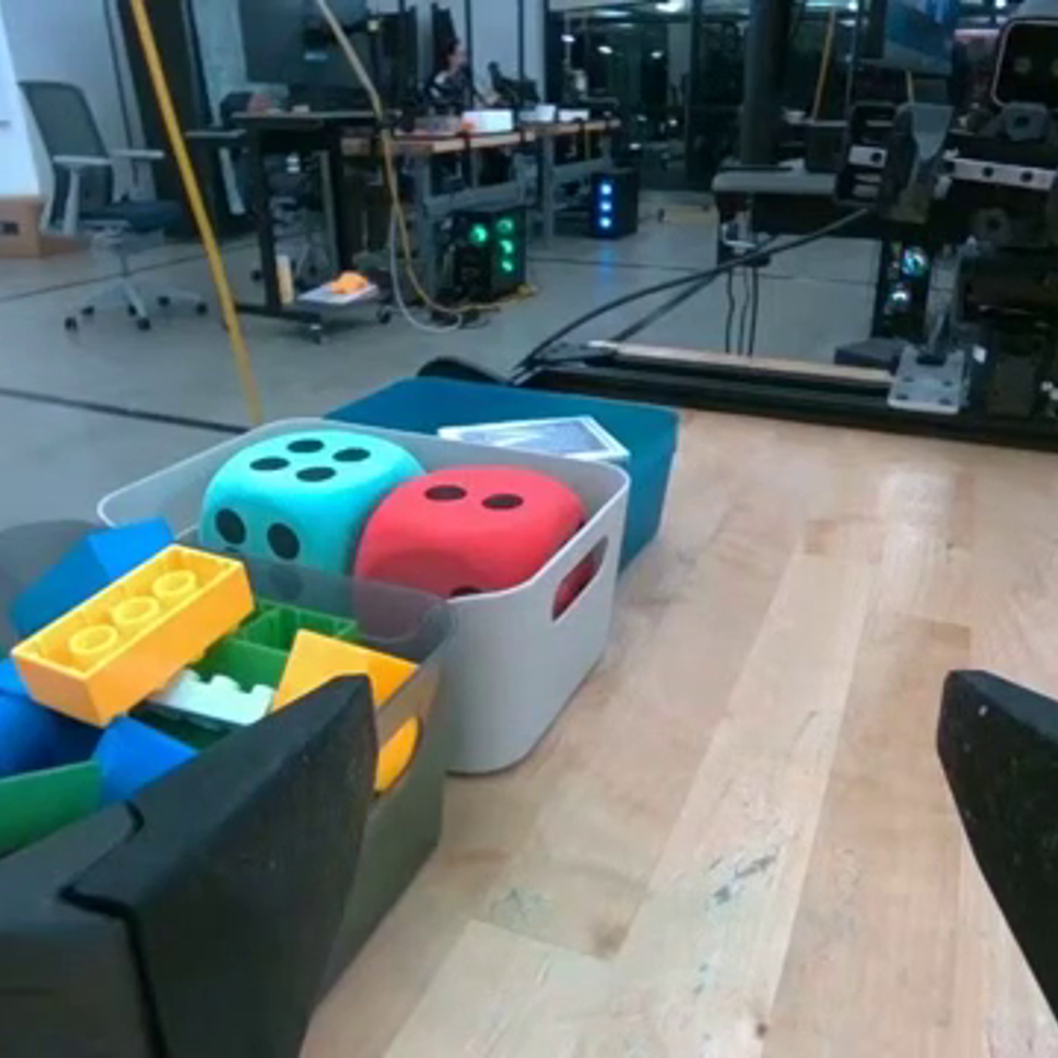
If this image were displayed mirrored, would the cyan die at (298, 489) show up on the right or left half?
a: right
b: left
a: right

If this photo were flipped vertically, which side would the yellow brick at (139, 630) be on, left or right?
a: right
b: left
b: left

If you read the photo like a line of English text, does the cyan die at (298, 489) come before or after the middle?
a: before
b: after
a: before

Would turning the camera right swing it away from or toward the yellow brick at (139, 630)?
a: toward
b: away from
b: away from

